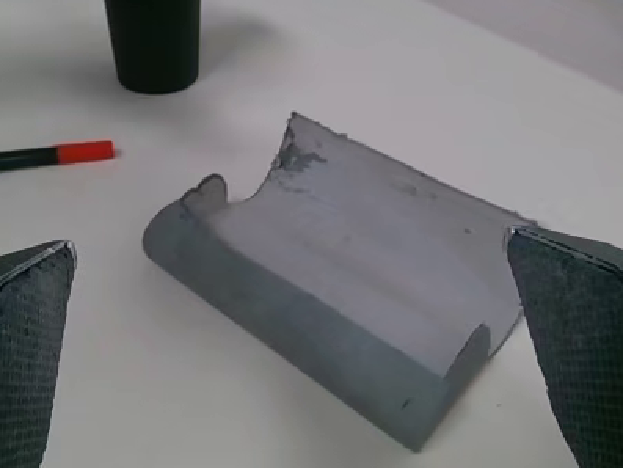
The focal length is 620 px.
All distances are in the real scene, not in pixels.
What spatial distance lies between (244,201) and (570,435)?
26.1 centimetres

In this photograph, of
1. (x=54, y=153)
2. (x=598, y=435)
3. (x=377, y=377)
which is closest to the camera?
(x=598, y=435)

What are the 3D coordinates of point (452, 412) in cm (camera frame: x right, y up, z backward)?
(5.4, -6.9, -25.0)

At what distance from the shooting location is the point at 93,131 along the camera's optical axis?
0.383m

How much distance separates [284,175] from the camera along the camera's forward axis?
0.349 metres

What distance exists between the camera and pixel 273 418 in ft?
0.788

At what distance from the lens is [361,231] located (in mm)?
327

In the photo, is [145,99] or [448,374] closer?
[448,374]

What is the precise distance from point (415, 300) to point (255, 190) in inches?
4.32

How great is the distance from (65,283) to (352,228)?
0.791 ft

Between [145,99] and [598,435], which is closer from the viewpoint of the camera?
[598,435]

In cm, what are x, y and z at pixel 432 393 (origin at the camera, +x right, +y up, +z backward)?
(4.3, -5.8, -23.5)

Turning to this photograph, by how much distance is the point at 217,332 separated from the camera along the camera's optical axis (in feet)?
0.882

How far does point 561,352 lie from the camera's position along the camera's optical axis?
3.54 inches

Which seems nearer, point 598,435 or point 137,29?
point 598,435

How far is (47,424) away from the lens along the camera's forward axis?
8.4 centimetres

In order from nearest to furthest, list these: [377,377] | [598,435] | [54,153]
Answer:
[598,435] < [377,377] < [54,153]

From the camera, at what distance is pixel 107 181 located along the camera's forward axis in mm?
344

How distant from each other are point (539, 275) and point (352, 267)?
0.695ft

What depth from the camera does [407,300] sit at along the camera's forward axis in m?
0.294

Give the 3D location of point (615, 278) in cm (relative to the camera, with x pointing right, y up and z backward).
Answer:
(3.6, -0.5, -7.8)

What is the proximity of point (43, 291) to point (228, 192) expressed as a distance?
0.264m

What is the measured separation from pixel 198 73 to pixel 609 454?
0.419 meters
